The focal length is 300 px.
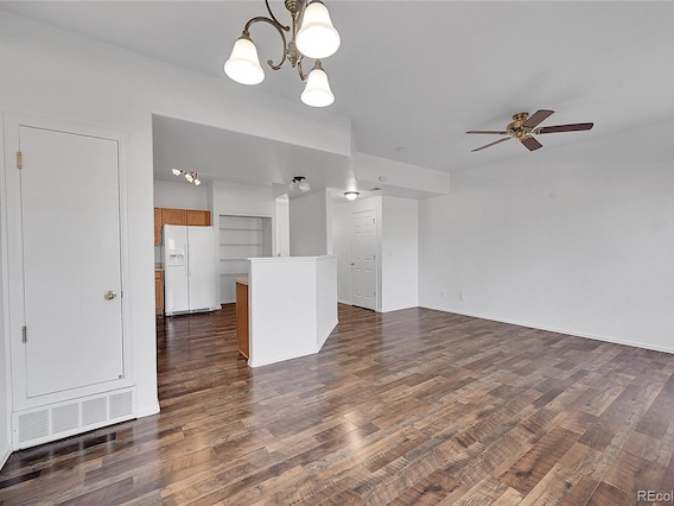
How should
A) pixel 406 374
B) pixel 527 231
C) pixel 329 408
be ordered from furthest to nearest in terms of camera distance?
pixel 527 231
pixel 406 374
pixel 329 408

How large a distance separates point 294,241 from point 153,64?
13.8 feet

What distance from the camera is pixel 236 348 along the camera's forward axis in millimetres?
4008

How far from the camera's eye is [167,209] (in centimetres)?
627

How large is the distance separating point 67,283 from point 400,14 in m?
2.95

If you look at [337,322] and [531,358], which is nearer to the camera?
[531,358]

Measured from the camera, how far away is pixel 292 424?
227 cm

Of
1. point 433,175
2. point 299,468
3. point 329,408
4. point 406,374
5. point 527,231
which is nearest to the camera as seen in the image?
point 299,468

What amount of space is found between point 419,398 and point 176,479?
1.91m

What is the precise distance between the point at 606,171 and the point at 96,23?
5.89 m

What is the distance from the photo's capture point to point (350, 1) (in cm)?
186

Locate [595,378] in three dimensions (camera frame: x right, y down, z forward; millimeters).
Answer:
(2632, 1276, 3082)

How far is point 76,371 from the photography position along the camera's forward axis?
2154mm

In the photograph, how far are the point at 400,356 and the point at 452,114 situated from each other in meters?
2.95

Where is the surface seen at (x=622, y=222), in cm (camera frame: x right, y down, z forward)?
(389, -41, 412)

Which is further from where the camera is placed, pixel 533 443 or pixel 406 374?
pixel 406 374

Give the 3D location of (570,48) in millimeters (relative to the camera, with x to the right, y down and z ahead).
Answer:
(1828, -1607, 2367)

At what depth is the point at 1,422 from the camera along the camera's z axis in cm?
186

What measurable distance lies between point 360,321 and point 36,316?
173 inches

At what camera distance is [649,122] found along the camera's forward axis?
12.6ft

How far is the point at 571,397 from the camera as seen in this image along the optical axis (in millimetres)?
2689

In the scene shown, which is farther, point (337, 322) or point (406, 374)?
point (337, 322)

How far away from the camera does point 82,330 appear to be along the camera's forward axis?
2170 millimetres
